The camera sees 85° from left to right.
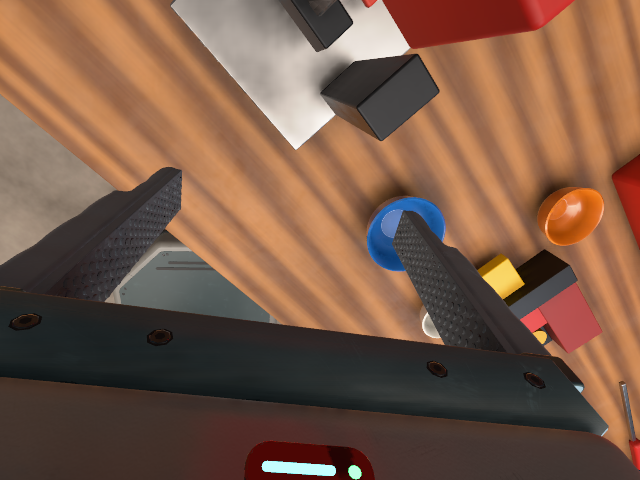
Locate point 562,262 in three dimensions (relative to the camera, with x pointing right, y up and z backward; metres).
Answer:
(0.374, -0.035, -0.537)

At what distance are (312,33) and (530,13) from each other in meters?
0.217

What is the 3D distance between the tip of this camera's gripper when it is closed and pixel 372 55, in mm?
250

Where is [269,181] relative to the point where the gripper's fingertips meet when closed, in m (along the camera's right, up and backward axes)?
(-0.052, 0.059, -0.254)

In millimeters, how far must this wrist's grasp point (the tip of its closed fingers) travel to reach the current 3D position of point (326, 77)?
227

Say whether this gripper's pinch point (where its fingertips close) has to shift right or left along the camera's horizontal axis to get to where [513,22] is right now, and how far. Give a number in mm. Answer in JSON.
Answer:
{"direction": "right", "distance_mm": 51}

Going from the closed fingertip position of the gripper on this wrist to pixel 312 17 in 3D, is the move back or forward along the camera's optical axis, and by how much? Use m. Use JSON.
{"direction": "forward", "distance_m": 0.028}

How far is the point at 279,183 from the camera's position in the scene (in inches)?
18.29

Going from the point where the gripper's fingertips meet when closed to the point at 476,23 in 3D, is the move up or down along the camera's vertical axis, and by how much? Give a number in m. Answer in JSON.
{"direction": "up", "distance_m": 0.028}

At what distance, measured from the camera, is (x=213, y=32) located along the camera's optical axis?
0.339 m

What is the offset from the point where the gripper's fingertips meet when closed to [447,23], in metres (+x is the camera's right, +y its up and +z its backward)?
(0.046, 0.033, 0.124)

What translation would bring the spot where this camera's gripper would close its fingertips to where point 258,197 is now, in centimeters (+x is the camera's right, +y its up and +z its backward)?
(-6.7, 3.9, -26.2)

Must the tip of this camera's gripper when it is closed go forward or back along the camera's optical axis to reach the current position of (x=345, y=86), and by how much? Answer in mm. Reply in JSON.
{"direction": "forward", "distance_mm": 93}

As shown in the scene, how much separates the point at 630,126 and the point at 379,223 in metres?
0.388

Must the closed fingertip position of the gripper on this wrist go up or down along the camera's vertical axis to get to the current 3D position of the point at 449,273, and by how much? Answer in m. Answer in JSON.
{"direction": "down", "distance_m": 0.032}

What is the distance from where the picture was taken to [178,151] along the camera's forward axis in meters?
0.429

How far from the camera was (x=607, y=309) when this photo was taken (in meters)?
0.659

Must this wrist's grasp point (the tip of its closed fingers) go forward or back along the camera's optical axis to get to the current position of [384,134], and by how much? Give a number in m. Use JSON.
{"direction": "forward", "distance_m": 0.028}

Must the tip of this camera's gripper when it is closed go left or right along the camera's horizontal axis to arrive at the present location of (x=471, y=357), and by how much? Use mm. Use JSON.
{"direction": "right", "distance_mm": 51}
